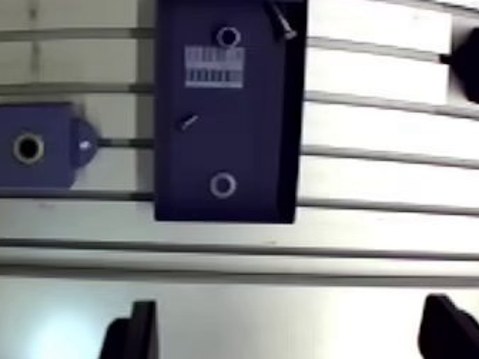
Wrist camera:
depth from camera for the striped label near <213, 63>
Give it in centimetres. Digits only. 45.4
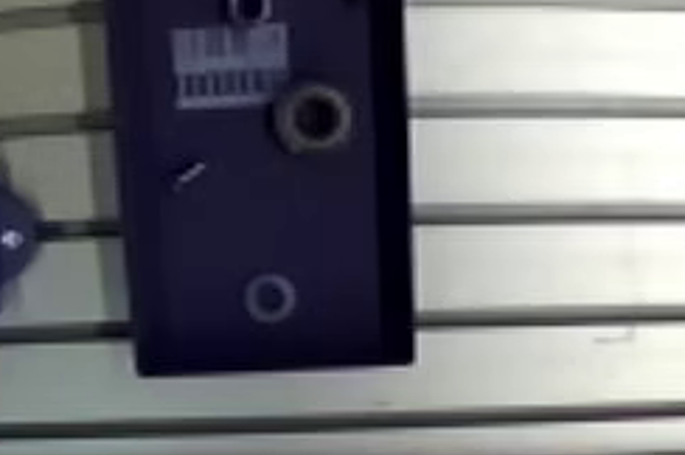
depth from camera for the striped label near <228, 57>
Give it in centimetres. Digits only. 45.8
